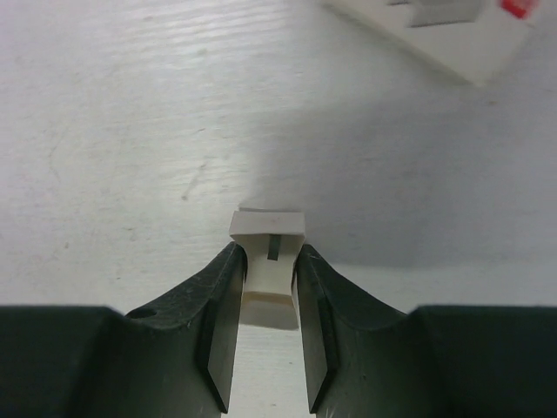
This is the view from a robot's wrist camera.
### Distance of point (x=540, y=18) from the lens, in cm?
It's roughly 10.0 cm from the lens.

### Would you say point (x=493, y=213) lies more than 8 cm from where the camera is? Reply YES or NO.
YES

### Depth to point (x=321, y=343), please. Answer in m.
Roughly 0.074 m.

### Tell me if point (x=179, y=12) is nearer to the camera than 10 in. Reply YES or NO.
YES

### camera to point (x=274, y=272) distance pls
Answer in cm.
It's 14.5 cm away.

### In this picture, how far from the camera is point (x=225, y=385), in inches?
That's 3.8 in.

